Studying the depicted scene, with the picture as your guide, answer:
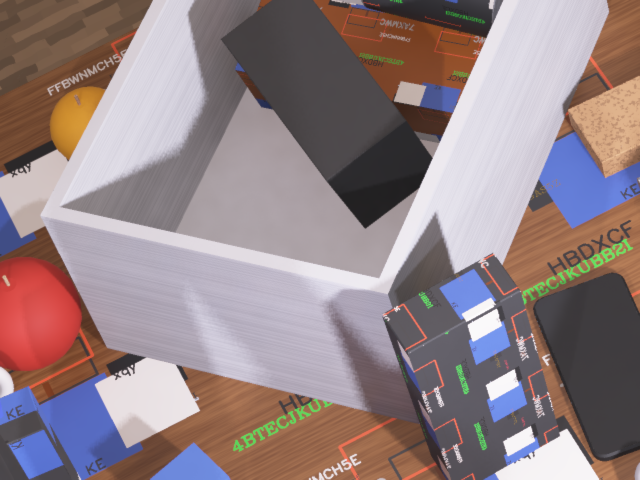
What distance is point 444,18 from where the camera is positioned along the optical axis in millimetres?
1982

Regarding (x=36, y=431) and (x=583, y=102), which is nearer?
(x=36, y=431)

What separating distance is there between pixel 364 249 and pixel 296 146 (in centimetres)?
11.5

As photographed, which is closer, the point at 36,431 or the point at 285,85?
the point at 36,431

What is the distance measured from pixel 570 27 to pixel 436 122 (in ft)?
0.396

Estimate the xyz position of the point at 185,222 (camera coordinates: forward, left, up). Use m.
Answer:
(2.071, 0.101, 0.013)

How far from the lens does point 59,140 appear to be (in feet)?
6.869

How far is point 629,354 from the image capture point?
1917mm

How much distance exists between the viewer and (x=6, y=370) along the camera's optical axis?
2.032m

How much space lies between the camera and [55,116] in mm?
2096

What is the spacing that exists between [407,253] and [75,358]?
33.0cm

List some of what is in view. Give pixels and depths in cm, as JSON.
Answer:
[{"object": "phone", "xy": [597, 359], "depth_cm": 192.1}]

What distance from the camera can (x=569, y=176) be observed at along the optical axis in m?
2.025

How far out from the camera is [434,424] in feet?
5.961

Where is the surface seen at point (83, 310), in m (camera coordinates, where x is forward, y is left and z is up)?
(2.048, 0.175, -0.052)

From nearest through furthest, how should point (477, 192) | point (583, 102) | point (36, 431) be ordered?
point (36, 431) → point (477, 192) → point (583, 102)

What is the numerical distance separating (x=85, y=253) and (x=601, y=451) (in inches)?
14.95

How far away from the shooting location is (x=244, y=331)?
1.916m
